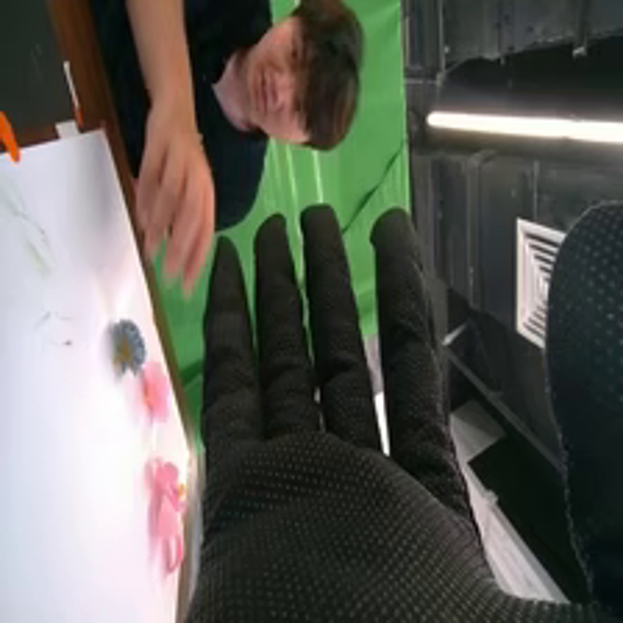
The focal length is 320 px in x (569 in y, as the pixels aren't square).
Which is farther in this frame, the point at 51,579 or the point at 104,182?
the point at 104,182

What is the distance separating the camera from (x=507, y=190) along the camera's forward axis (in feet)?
4.994

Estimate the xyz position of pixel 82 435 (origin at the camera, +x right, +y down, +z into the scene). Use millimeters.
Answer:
(-179, 54, 240)

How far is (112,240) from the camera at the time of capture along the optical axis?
0.349 m

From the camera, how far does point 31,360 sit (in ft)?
0.664

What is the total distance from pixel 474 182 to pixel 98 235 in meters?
1.752

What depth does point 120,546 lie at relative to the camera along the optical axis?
10.51 inches

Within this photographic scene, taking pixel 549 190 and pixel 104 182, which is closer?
pixel 104 182

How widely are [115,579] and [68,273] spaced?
0.146 meters

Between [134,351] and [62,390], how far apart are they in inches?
3.24

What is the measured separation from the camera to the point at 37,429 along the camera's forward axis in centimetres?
19.7

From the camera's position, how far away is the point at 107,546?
249 mm

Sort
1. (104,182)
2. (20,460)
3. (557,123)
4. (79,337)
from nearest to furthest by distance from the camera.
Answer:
1. (20,460)
2. (79,337)
3. (104,182)
4. (557,123)

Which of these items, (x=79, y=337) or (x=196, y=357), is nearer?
(x=79, y=337)

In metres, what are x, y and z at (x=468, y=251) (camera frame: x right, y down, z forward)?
(0.881, -0.188, 1.790)

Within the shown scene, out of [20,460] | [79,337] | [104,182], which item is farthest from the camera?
[104,182]

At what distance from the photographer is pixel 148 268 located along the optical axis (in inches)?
18.02

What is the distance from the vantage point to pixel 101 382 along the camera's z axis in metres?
0.279

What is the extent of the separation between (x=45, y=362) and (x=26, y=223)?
2.28 inches

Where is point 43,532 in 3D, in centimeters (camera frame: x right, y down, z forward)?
(-16.4, 7.6, 18.9)

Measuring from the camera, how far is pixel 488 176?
1.588 metres

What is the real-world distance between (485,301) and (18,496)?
1.955 meters

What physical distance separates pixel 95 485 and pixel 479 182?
1.793 metres
